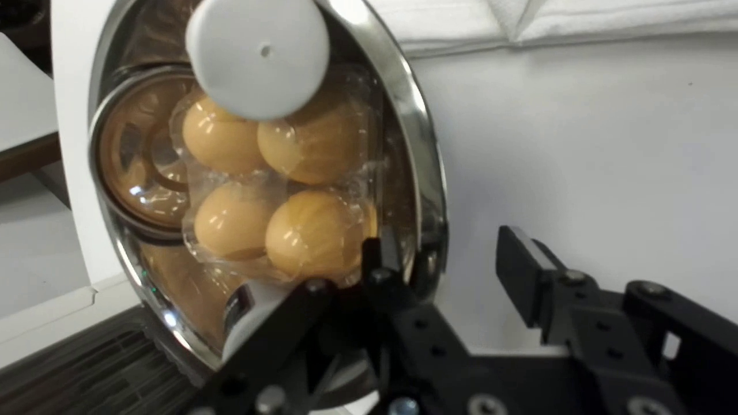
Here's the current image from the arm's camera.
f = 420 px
- In this picture, how far from the camera is pixel 288,324?
- 10.3 centimetres
- Let me know the depth of the white round container located at 259,58.
- 13.9 centimetres
- From the camera, how far is pixel 83,181?
- 38.8 centimetres
- How far is pixel 75,210 located from the white round container located at 259,58?
- 36.6 centimetres
- Guess how far pixel 366,155 is from the lens.
- 18.3 centimetres
- Find which of pixel 75,210 and pixel 24,240 lies farther from the camera.
- pixel 24,240
- So how far away from us is pixel 421,359 in this picture?
- 8.7 centimetres
